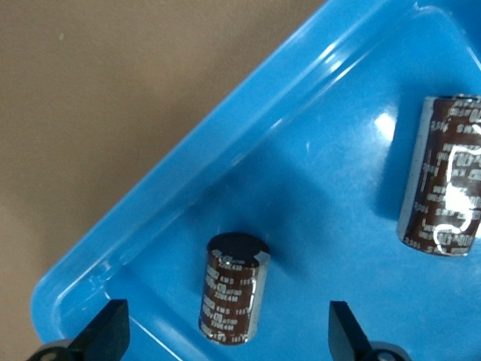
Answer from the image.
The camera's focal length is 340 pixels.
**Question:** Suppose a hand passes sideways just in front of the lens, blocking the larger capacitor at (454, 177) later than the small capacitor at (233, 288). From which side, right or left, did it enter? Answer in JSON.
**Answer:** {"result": "left"}

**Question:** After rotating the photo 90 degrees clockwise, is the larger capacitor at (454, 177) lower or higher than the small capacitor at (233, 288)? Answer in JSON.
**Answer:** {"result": "lower"}

